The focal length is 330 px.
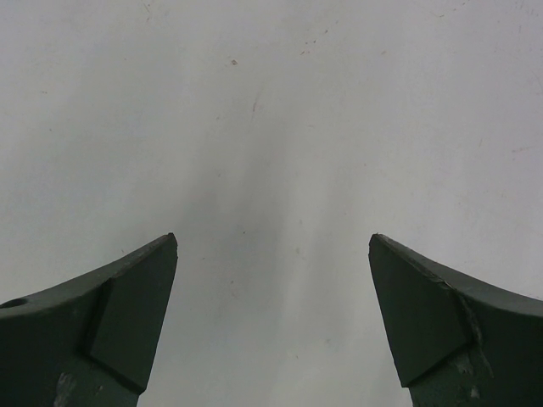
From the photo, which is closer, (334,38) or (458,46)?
(334,38)

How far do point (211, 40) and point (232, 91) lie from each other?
4.2 centimetres

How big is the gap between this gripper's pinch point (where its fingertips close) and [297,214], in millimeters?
91

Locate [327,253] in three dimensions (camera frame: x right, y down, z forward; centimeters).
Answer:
(3.8, 3.5, 23.9)

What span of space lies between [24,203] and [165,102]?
10.5 cm

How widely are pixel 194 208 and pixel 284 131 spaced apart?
0.286 ft

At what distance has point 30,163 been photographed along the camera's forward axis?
19.7 cm

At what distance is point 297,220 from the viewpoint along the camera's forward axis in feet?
0.779

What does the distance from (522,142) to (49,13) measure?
0.402m

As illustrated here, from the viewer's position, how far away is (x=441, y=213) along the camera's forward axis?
0.273 meters

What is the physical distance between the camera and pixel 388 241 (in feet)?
0.434

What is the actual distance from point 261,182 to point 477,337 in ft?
0.585

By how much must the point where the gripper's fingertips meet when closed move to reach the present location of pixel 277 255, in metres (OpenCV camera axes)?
(0.003, 0.017, 0.079)

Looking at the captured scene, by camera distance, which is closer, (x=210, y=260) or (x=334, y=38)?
(x=210, y=260)

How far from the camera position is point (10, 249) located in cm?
18.6

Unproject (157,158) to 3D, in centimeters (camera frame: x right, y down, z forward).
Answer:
(-7.8, -3.1, 21.8)

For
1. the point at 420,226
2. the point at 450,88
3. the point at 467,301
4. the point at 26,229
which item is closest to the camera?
the point at 467,301

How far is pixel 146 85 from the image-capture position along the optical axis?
0.737ft

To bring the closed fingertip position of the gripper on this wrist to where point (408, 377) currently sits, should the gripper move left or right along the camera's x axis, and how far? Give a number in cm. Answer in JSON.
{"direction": "right", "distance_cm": 4.5}

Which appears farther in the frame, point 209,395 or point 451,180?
point 451,180

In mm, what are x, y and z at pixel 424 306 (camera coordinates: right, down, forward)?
(43, 29, 95)

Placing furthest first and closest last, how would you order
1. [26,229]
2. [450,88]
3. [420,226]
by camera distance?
1. [450,88]
2. [420,226]
3. [26,229]

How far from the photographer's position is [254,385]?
20.9cm

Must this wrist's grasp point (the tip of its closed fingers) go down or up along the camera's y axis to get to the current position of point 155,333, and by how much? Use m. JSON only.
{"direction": "down", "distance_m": 0.031}

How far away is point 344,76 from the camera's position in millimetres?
270

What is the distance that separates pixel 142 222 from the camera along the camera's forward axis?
208 mm

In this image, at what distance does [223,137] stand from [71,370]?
0.181m
